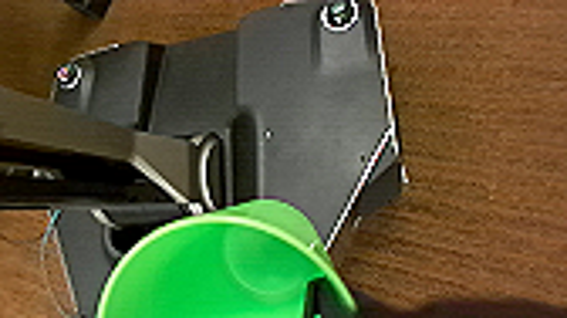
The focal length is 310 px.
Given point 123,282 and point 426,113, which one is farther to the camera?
point 426,113

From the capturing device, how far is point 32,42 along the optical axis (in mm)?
1106

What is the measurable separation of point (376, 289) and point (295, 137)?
420 millimetres

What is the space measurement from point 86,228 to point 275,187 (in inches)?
13.84

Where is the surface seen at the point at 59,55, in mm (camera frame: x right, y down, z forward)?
(-775, -357, 1053)

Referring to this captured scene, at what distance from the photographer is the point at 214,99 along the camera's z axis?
21.09 inches

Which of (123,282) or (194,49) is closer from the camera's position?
(123,282)

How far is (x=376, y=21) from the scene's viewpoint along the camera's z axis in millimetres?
461

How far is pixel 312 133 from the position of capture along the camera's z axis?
43.6cm

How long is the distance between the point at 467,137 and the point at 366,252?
1.080 feet

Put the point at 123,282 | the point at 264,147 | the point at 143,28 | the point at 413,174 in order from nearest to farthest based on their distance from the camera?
1. the point at 123,282
2. the point at 264,147
3. the point at 413,174
4. the point at 143,28

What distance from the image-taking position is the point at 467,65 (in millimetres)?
669

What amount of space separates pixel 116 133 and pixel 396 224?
569 millimetres

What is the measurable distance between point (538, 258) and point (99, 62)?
0.947m

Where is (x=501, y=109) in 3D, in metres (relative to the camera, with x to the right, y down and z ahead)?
(0.459, -0.103, 0.640)

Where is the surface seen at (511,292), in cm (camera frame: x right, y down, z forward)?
(44.4, 26.0, 59.1)

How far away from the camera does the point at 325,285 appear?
0.386 ft

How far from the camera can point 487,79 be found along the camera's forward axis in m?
0.656

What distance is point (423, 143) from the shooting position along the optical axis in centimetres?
66.9

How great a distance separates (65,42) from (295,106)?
103.2 centimetres

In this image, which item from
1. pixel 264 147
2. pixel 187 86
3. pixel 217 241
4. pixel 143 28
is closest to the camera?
pixel 217 241

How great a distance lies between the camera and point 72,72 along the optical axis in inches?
23.75

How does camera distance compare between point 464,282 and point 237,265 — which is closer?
point 237,265
